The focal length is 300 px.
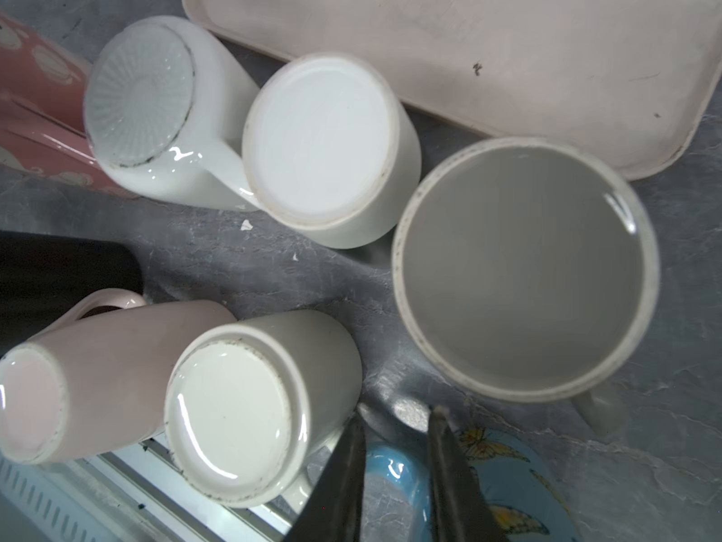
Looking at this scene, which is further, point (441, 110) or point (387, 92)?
point (441, 110)

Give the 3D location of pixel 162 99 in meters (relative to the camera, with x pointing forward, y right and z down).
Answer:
(0.167, -0.100, -0.083)

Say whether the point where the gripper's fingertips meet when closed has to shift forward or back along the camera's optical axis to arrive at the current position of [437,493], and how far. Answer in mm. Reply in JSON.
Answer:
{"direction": "back", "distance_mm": 25}

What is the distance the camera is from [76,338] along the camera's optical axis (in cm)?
17.6

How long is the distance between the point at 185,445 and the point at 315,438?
65mm

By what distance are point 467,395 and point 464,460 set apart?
5.33 inches

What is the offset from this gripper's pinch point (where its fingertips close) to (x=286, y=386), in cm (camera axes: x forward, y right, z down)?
(5.2, -4.3, 0.2)

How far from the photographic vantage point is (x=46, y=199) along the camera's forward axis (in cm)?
32.6

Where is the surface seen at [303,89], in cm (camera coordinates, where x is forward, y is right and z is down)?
(12.5, -2.3, -6.9)

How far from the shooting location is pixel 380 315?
21.5cm

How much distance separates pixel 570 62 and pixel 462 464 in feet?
0.740

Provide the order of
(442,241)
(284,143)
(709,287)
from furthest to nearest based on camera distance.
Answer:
(709,287) → (284,143) → (442,241)

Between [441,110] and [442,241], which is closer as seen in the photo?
[442,241]

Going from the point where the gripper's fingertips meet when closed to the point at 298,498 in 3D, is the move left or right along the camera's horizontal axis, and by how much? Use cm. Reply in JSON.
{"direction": "left", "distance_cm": 3.8}

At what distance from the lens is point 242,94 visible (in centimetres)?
17.6

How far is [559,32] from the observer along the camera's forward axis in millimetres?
179

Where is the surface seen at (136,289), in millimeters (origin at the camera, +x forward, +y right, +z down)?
(279, -185, 14)

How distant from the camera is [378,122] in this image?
114mm

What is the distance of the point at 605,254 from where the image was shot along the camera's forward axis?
0.262 feet

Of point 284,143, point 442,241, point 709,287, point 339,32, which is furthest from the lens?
point 339,32

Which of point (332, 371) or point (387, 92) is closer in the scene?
point (387, 92)

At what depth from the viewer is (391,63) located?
21.5cm

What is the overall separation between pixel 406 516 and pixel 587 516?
11.0 cm

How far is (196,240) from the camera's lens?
0.268m

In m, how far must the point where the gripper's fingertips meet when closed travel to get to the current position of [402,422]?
0.125

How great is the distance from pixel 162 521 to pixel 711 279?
0.411 m

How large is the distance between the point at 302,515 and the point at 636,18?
0.281 m
